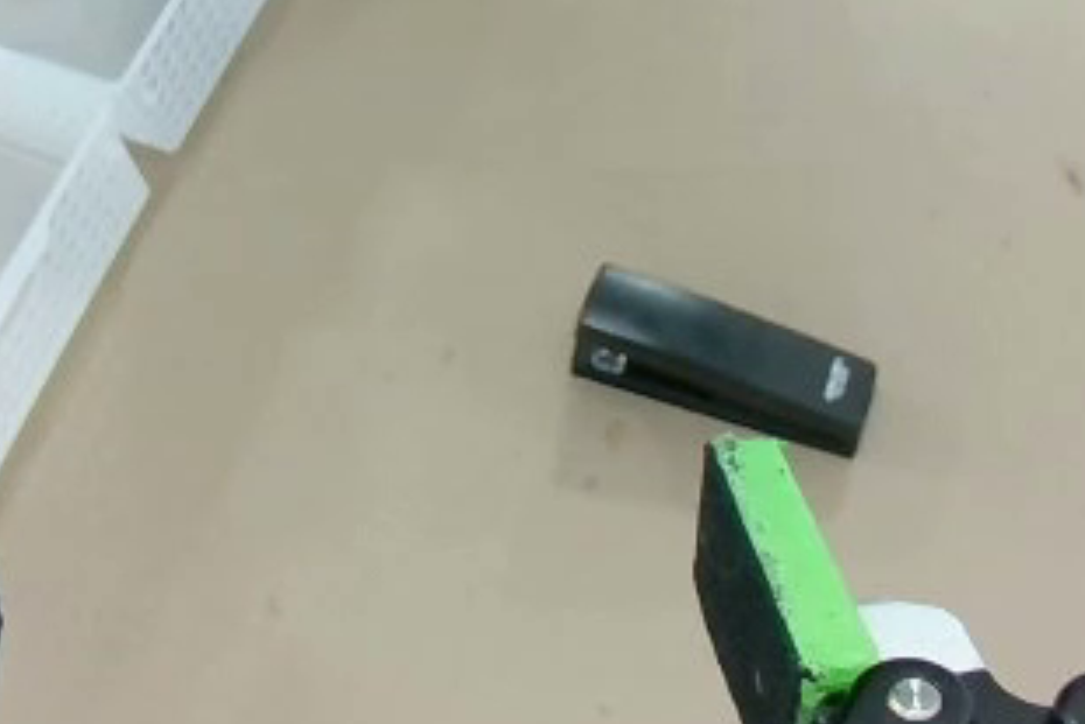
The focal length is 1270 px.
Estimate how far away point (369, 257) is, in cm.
55.3
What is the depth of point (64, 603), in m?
0.501
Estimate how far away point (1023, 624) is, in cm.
42.4
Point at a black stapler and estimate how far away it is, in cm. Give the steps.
Position in the image: (656, 337)
Opposite edges: (579, 315), (866, 407)
Size in the image = √((866 - 579)² + (407 - 315)²) = 301 px
Actual size ≈ 11.2 cm
Depth = focal length × actual size / size in the image = 1270 × 11.2 / 301 = 47.3 cm
